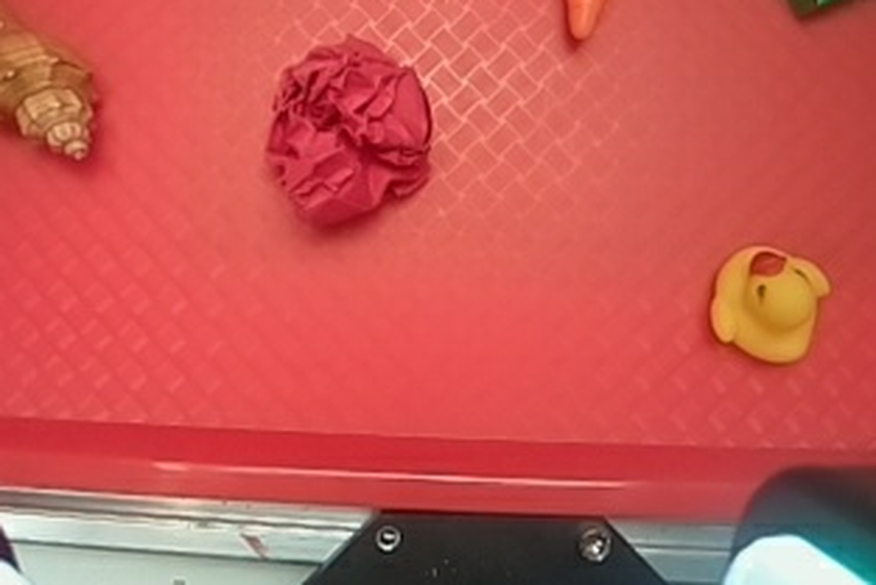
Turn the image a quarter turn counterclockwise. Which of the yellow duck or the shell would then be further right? the yellow duck
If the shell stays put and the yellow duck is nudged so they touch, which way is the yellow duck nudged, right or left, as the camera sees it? left
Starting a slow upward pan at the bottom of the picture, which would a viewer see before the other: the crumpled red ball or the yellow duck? the yellow duck
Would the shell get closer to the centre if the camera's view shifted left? yes
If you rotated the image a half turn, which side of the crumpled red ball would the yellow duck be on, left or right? left
